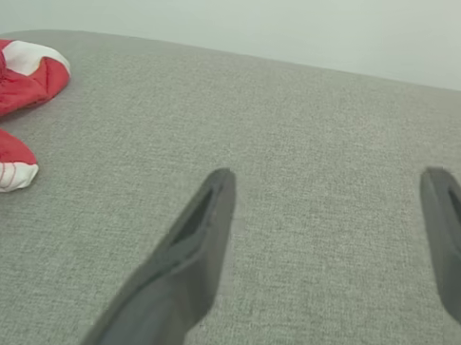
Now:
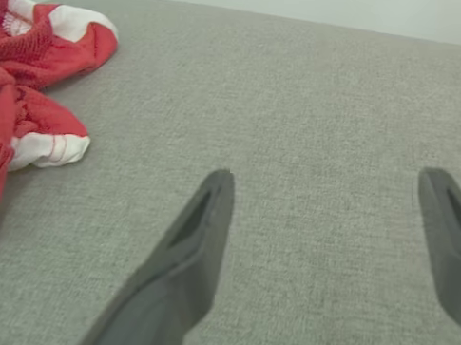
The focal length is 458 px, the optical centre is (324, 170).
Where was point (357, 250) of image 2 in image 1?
[285, 265]
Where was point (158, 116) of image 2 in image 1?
[106, 145]
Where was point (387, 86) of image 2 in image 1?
[324, 119]
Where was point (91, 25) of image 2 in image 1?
[44, 59]
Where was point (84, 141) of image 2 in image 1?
[32, 168]
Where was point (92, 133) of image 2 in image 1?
[41, 161]
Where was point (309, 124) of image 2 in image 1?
[248, 153]
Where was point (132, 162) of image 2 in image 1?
[79, 188]
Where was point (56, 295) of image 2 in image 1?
[1, 309]
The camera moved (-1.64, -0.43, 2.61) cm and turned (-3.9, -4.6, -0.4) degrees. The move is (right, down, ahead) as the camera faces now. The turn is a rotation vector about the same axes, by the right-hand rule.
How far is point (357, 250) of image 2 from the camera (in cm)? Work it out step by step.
Match in image 1: (285, 265)
Lens distortion: small
Without the rotation = (285, 265) rotated by (3.9, 4.6, 0.4) degrees = (322, 232)
Shift in x = 322 - 357 = -35 px
Pixels from centre = 322 - 324 = -2 px
Depth = (focal length × move right - pixels from centre × move ahead) / shift = (458 × (-1.64) - (-2) × 2.61) / (-35) = (-751.12 - (-5.22)) / (-35) = -745.9 / (-35) = 21.3 cm
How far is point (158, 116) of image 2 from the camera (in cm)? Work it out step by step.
Match in image 1: (106, 145)
Lens distortion: small
Without the rotation = (106, 145) rotated by (3.9, 4.6, 0.4) degrees = (149, 114)
Shift in x = 149 - 158 = -9 px, too small to triangulate
Depth ≈ 27.2 cm
